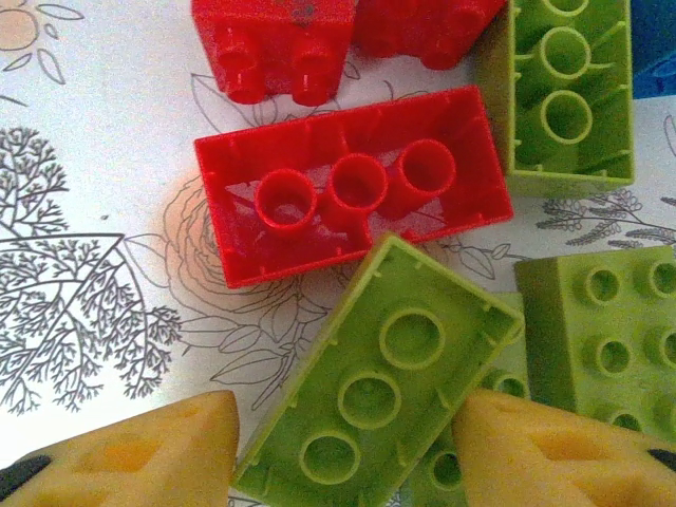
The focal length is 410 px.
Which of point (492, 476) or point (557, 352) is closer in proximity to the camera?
point (492, 476)

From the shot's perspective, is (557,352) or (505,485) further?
(557,352)

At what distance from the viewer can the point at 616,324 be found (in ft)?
0.310

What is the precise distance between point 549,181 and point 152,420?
9.9 centimetres

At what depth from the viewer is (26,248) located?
9.9 centimetres

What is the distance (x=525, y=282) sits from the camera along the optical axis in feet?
0.360

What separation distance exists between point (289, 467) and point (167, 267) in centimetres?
5.5

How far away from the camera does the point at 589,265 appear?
0.314 ft

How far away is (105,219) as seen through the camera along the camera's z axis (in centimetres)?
10.2

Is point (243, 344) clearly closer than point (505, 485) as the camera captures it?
No

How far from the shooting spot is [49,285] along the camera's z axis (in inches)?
3.91

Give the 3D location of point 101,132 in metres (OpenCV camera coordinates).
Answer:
(-0.061, -0.031, 0.104)

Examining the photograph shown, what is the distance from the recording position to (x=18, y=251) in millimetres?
99

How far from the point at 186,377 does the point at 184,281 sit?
24 millimetres

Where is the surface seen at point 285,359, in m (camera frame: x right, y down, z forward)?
(-0.014, 0.027, 0.105)

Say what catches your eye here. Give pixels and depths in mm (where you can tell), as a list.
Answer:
- upside-down red lego (349,195)
- upside-down lime green lego (379,391): 83 mm

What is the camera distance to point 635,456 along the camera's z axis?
6.1 centimetres

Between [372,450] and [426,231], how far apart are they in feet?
0.180
